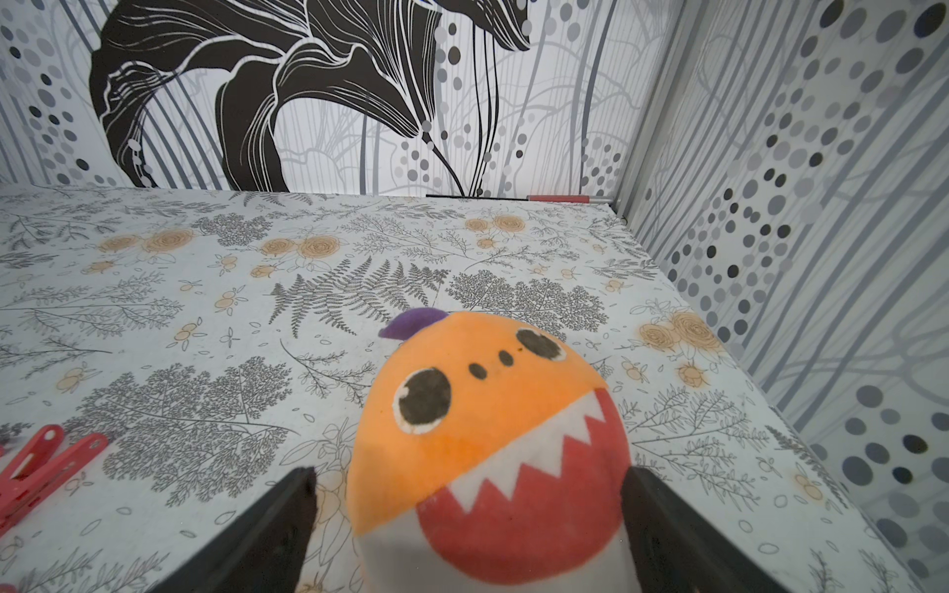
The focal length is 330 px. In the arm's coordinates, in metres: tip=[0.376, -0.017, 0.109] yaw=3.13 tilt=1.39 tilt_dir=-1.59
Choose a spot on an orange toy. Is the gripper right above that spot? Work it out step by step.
Orange toy: pixel (461, 410)
Where the gripper would land: (470, 496)
Error right in the picture ≈ -0.003 m
Error up in the picture ≈ 0.023 m
Picture right, in the arm's axes = (cos(yaw), sin(yaw)) = (cos(3.13), sin(3.13)) = (-1.000, 0.012)
Picture up, in the arm's axes = (-sin(yaw), cos(yaw)) = (-0.012, -1.000)
Move = error right × picture right + error up × picture up = -0.003 × (-1.000, 0.012) + 0.023 × (-0.012, -1.000) = (0.003, -0.023) m
Target = tip + move = (0.376, -0.017) + (0.003, -0.023) = (0.379, -0.040) m
Length of the move = √(0.003² + (-0.023)²) = 0.023 m
Lined up (within 0.02 m)? 0.023 ≥ 0.02, so no
